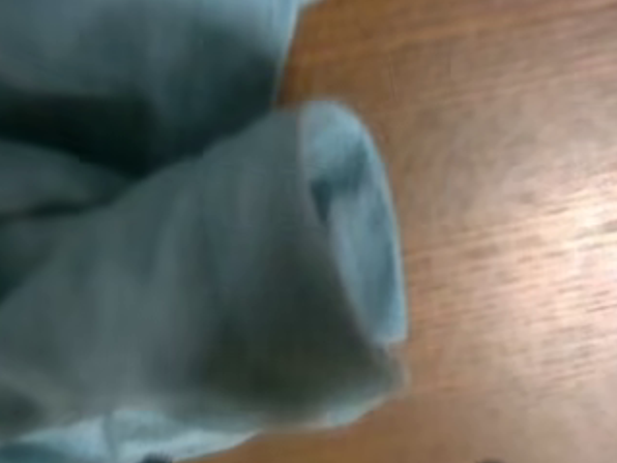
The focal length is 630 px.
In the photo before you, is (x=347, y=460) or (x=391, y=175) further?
(x=347, y=460)

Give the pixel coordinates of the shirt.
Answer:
[291, 283]

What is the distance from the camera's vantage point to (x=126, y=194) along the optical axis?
11.0cm

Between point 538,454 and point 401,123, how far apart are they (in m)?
0.09

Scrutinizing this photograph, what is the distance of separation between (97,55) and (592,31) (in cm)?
8.3

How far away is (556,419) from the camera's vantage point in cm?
14.8

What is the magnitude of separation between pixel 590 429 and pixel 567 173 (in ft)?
0.23

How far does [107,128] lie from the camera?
0.11 m

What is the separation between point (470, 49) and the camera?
0.355ft

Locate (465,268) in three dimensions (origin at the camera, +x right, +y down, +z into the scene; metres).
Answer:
(0.032, 0.008, 0.127)

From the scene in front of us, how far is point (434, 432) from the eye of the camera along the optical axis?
0.15 m

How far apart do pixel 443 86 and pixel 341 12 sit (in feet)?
0.07

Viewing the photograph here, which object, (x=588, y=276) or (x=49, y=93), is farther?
(x=588, y=276)

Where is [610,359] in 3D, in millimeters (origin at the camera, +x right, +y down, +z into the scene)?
(69, 29, 141)

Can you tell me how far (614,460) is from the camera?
15.5 centimetres

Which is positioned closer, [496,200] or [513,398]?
[496,200]

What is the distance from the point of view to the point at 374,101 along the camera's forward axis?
4.38 inches

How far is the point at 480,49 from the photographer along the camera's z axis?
108mm
